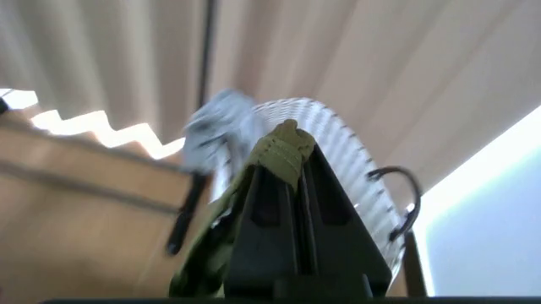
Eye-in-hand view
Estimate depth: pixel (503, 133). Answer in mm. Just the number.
722
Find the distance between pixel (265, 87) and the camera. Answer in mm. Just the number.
798
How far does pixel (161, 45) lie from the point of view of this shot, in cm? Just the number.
74.1
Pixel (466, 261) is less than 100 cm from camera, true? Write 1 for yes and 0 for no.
1
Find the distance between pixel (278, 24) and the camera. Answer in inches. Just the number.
25.9
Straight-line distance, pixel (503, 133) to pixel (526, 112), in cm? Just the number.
6.8
